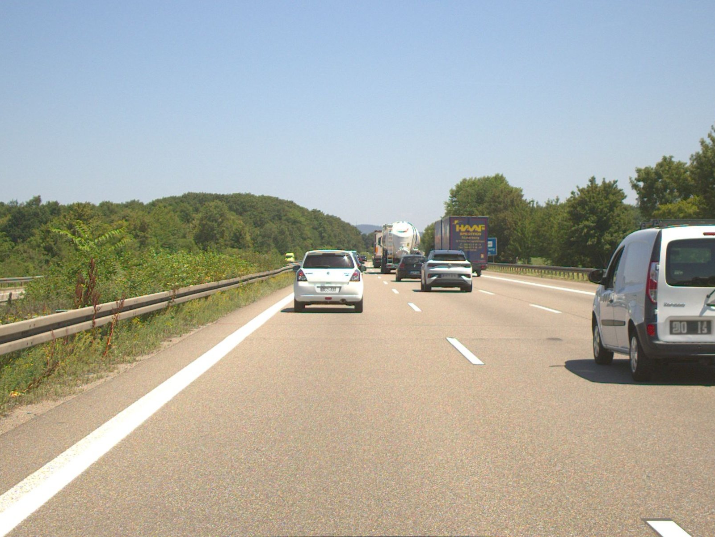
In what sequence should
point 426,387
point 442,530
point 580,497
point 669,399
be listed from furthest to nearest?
point 426,387, point 669,399, point 580,497, point 442,530

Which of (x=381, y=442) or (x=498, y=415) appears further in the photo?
(x=498, y=415)

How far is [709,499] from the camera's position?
954 cm

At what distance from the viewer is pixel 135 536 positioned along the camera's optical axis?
27.0 ft

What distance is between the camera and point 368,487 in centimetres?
996

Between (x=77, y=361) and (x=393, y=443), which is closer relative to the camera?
(x=393, y=443)

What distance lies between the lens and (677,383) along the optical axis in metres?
16.4

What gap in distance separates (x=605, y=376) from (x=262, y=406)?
17.9 ft

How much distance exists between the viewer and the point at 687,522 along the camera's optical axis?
8.64 metres

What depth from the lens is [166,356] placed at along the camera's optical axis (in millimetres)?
22231

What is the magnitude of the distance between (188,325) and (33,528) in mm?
20251

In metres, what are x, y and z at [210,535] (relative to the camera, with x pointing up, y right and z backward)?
(-1.43, -0.79, -8.28)

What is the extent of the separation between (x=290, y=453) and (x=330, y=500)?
2.17 metres

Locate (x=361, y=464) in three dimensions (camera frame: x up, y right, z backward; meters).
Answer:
(-1.38, 0.03, -10.90)

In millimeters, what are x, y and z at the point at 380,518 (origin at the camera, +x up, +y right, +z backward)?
(-1417, 128, -8739)

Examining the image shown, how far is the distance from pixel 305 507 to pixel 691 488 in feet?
8.49

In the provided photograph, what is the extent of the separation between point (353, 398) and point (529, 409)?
2.00 meters

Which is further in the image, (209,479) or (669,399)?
(669,399)

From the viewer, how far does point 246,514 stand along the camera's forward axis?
29.1 feet

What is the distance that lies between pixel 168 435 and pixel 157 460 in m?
1.45

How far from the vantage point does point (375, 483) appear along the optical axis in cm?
1010

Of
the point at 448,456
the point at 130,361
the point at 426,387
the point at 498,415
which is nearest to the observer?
the point at 448,456

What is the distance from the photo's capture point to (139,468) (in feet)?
35.1
